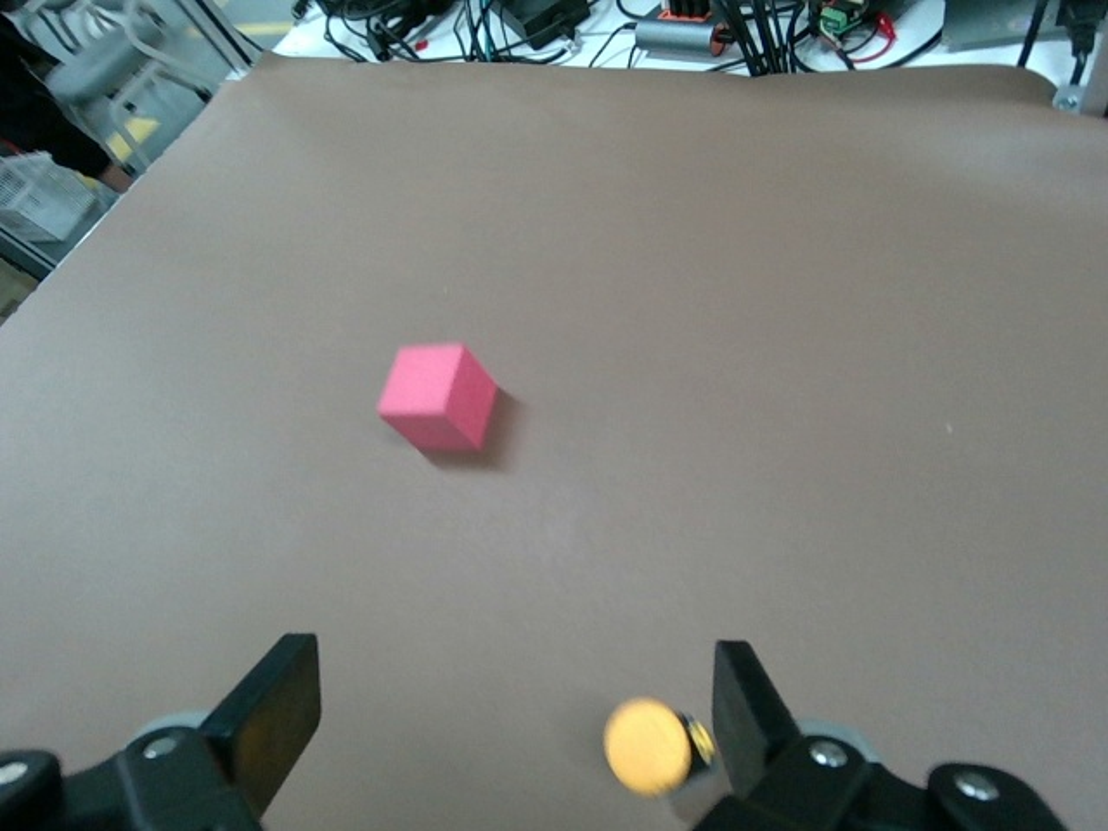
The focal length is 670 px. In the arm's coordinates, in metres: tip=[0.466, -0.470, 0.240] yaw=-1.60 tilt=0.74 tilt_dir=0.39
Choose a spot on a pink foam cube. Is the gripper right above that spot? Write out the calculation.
Pink foam cube: at (440, 393)
Going straight down, the gripper lands at: (672, 753)
Error right in the picture ≈ -0.147 m
Error up in the picture ≈ 0.243 m
Picture right, in the arm's axes = (cos(yaw), sin(yaw)) = (cos(-1.60), sin(-1.60)) = (-0.029, -1.000)
Picture up, in the arm's axes = (-sin(yaw), cos(yaw)) = (1.000, -0.029)
Move = error right × picture right + error up × picture up = -0.147 × (-0.029, -1.000) + 0.243 × (1.000, -0.029) = (0.247, 0.140) m
Target = tip + move = (0.466, -0.470) + (0.247, 0.140) = (0.713, -0.330) m
Distance to move = √(0.247² + 0.140²) = 0.284 m
Lined up (within 0.02 m)? 0.284 ≥ 0.02, so no
